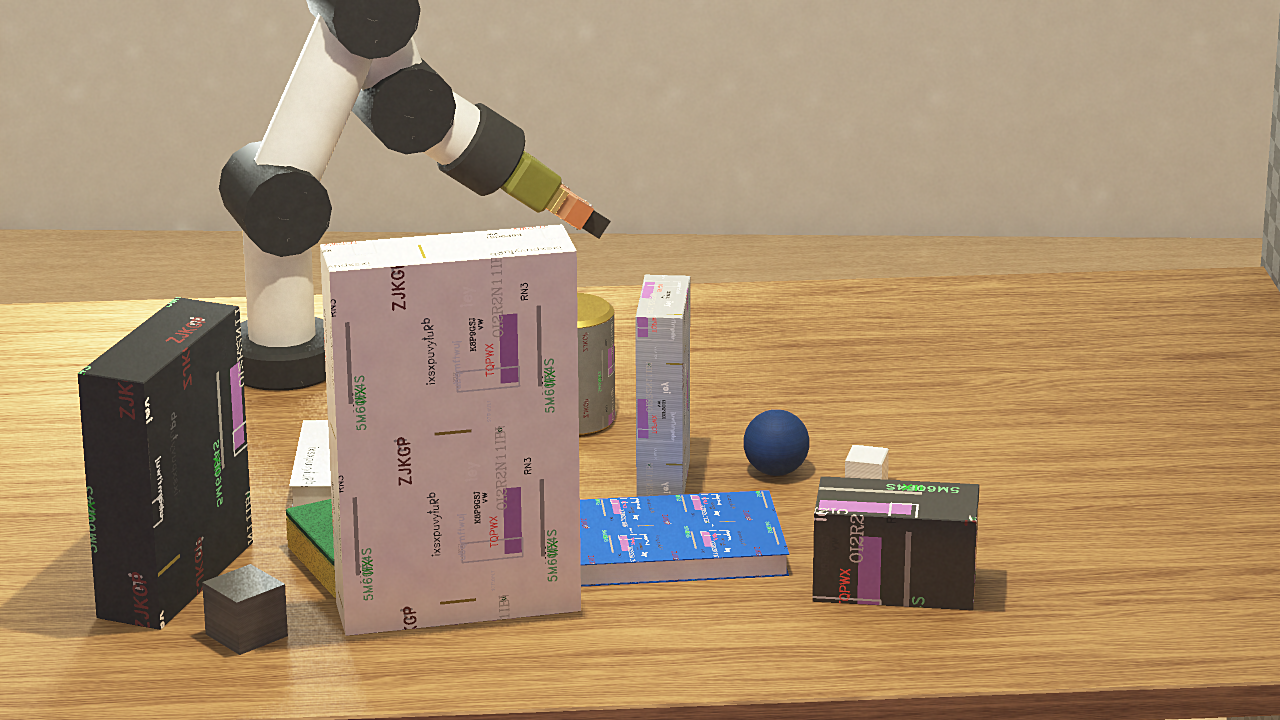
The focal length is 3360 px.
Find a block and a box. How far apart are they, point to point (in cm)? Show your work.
Block: pixel (245, 609), depth: about 258.0 cm
Box: pixel (166, 461), depth: about 259.6 cm
Gap in the image plane: about 12.9 cm
Depth gap = 259.6 - 258.0 = 1.6 cm
Total distance = sqrt(gap in the image plane^2 + depth gap^2) = sqrt(12.9^2 + 1.6^2) = 13.0 cm
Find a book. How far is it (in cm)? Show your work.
Pixel: (680, 538)
Edges: (580, 543), (782, 533)
Size in the image = sqrt((782 - 580)^2 + (543 - 533)^2) = 202 px
True size: about 16.4 cm
Depth = focal length * true size / size in the image = 3360 * 16.4 / 202 = 272.8 cm
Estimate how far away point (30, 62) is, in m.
5.85
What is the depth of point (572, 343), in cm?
256.0
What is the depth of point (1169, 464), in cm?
289.6
